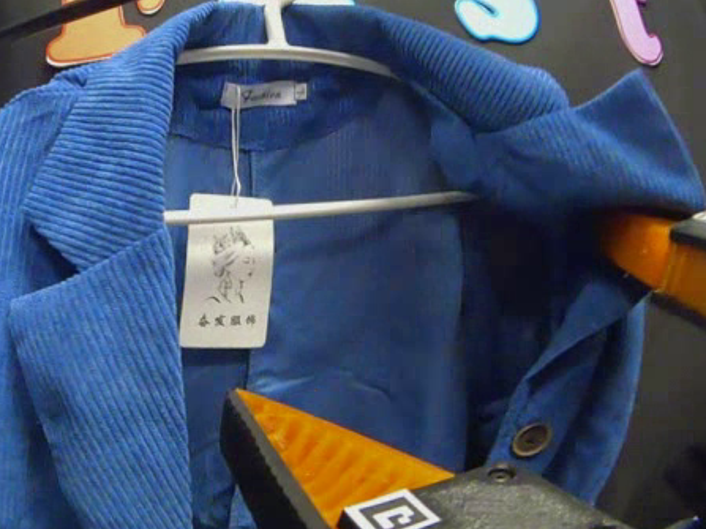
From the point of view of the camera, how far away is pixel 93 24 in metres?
0.655

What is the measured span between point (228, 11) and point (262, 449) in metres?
0.240

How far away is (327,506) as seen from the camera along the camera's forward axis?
0.331 feet

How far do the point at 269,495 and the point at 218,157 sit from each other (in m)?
0.209

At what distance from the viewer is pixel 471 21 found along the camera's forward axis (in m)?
0.764

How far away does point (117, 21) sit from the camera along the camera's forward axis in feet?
2.178

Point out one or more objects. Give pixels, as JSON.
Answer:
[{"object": "white hanger", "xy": [278, 49]}]

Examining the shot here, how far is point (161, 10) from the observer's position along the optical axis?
0.679 metres

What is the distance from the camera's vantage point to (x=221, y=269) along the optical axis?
25.5 cm

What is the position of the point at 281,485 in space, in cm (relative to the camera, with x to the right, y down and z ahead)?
(-1.0, 5.8, 10.8)

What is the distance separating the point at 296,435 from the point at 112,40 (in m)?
0.784

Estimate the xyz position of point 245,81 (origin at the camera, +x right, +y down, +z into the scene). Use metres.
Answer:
(-0.055, -0.114, 0.258)

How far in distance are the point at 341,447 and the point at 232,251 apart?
0.514ft

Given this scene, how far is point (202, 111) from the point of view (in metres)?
0.258

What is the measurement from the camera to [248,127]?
26.7 centimetres
